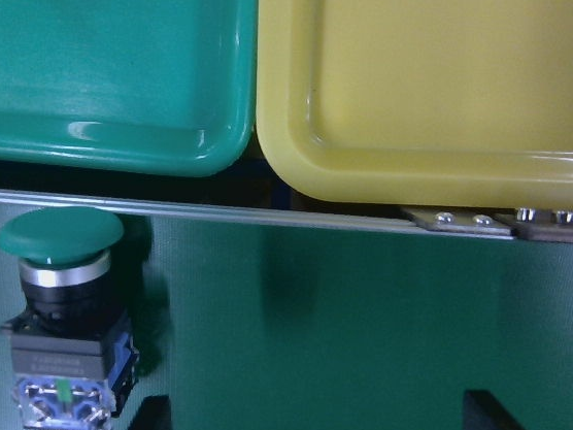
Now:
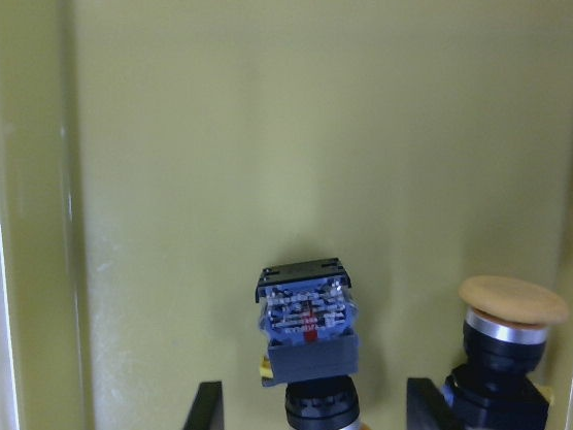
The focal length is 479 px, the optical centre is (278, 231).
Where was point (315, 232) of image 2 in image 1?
out of view
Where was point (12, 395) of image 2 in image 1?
out of view
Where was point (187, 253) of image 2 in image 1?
out of view
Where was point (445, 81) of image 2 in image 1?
out of view
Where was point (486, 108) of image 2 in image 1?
out of view
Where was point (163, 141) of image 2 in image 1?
out of view
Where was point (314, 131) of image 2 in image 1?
out of view
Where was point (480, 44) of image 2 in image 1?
out of view
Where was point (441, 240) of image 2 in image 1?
out of view
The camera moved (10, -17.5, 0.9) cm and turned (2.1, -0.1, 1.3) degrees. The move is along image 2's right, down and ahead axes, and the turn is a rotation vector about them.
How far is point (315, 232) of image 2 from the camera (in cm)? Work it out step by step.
In image 1: out of view, so can't triangulate
Depth by eye ≈ 20.4 cm
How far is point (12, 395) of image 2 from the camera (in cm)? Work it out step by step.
In image 1: out of view, so can't triangulate
Depth by eye ≈ 18.4 cm
